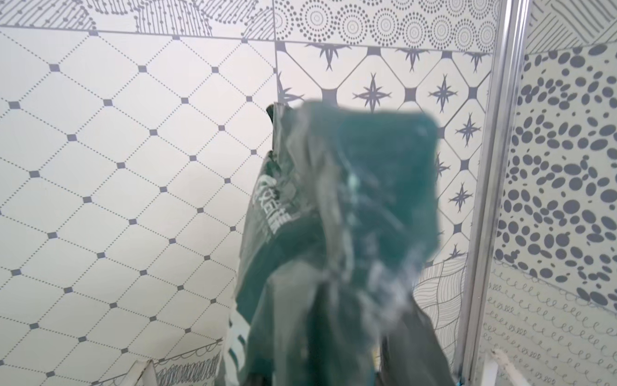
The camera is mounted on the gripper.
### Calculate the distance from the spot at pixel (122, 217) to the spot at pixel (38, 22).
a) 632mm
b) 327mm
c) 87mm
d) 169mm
d) 169mm

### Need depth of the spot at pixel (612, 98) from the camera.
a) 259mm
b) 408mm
b) 408mm

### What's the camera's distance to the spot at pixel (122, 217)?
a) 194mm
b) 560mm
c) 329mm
c) 329mm

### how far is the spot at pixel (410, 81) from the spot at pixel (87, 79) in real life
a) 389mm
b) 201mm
a) 389mm

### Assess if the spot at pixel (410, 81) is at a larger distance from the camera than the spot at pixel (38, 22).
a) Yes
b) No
a) Yes

